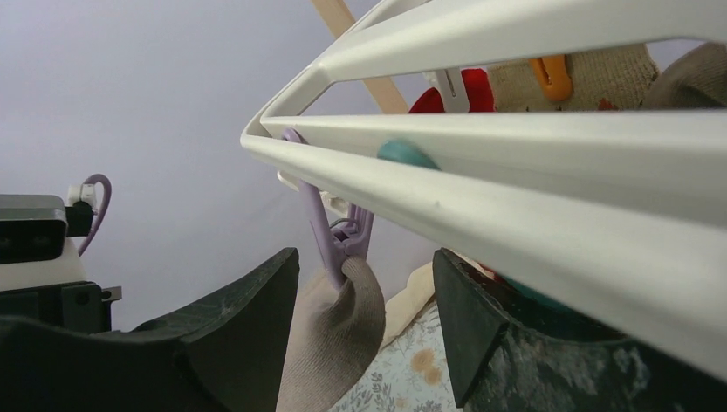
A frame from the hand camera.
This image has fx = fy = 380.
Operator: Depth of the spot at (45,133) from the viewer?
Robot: About 60 cm from the camera.
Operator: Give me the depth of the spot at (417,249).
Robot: Somewhere near 76 cm.
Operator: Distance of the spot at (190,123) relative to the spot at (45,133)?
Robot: They're about 22 cm apart.
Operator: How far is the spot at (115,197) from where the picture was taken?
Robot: Somewhere near 65 cm.
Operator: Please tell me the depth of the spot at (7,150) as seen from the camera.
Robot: Around 60 cm.
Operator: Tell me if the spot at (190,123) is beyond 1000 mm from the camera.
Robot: no
